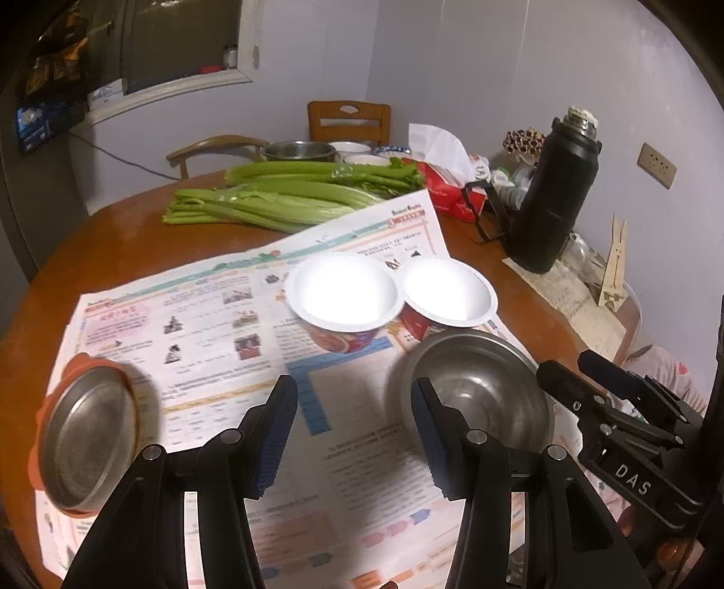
1. I'd like the distance from the camera to the point at (384, 390). I need it in millimetres.
240
2. What's the camera's distance to the point at (273, 131)? I need it in millimetres.
1136
3. Find the distance between the point at (445, 147) and the camera. I need it in millimetres.
454
4. Let me know the depth of the point at (469, 437). I need it in millimetres.
75
5. how far is it the point at (407, 240) to the point at (384, 390)
I need it in millimetres.
223
6. nearer the camera? the point at (486, 338) or the point at (407, 240)
point at (486, 338)
7. What's the z-distance of the point at (272, 340) from the camera? I need it in millimetres.
262
